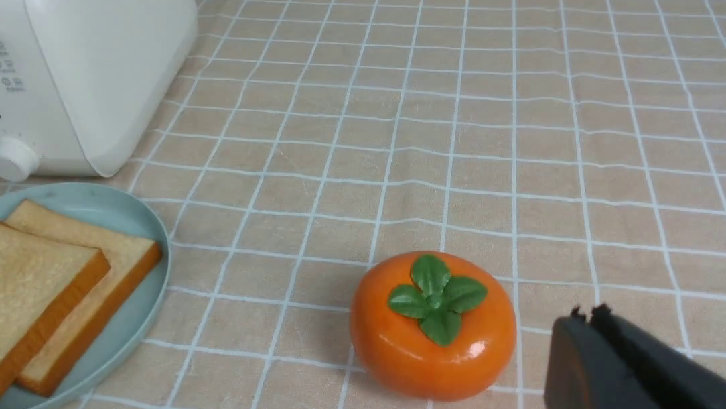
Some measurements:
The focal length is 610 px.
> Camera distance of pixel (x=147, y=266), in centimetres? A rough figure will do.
40 cm
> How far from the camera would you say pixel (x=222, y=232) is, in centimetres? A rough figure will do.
44 cm
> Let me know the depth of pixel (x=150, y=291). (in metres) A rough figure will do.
0.40 m
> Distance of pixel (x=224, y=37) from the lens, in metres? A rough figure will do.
0.64 m
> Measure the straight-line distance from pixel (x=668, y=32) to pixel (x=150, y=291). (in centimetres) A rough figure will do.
53 cm
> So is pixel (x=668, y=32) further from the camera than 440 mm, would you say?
yes
